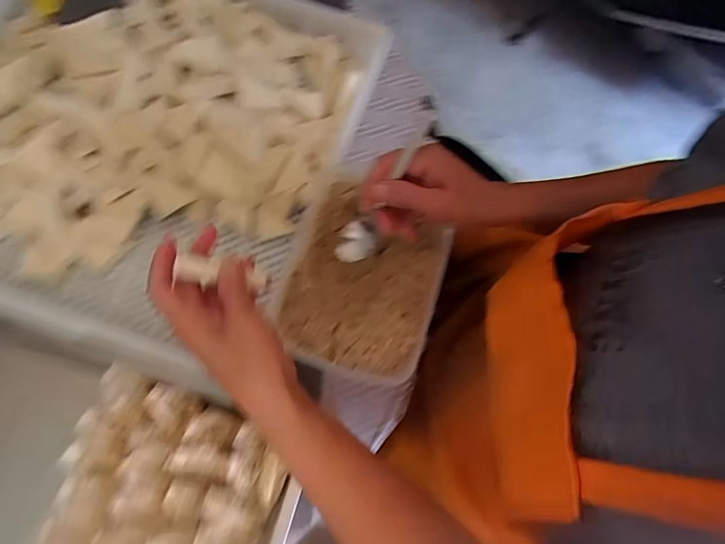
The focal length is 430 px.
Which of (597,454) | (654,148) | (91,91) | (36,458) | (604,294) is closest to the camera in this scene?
(597,454)

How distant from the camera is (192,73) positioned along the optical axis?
1.595 ft

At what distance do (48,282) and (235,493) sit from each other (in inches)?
11.80

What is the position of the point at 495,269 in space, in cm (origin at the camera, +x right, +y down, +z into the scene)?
(16.4, -0.4, 52.9)

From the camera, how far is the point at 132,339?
16.74 inches

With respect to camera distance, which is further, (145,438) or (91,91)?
(91,91)

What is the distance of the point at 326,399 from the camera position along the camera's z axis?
400 millimetres

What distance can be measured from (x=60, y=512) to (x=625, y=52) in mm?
1616

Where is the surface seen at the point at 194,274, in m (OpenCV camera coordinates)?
(-0.127, 0.002, 0.326)

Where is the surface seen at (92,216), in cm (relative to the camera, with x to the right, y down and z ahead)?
(-29.5, -6.1, 46.9)

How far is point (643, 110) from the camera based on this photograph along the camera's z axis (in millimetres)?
1307

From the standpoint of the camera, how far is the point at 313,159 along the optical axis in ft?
1.670

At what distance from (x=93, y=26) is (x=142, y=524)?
19.61 inches

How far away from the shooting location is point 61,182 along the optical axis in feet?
1.492

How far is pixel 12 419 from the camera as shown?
0.495 meters

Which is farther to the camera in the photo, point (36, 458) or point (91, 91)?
point (36, 458)

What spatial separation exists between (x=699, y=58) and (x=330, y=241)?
1289 millimetres

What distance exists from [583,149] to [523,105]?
0.850 feet

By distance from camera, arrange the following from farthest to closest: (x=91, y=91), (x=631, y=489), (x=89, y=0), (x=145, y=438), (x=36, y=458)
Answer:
(x=89, y=0), (x=36, y=458), (x=91, y=91), (x=145, y=438), (x=631, y=489)

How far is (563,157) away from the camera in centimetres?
138.5

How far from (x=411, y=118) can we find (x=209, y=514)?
502 millimetres

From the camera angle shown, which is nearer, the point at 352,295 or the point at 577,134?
the point at 352,295

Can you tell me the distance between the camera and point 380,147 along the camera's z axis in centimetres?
55.9
